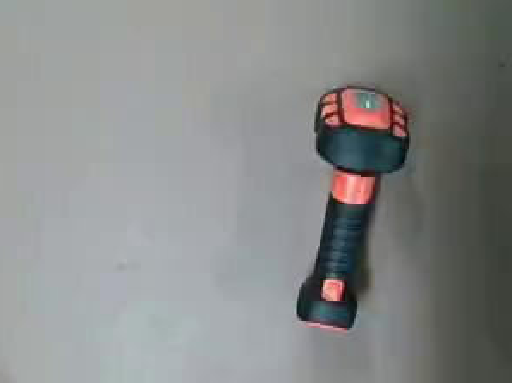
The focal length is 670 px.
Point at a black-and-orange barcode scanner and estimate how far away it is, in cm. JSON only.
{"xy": [359, 122], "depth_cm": 49.0}
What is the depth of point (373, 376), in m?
0.607
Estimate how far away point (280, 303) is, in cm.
60.5
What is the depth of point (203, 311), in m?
0.614
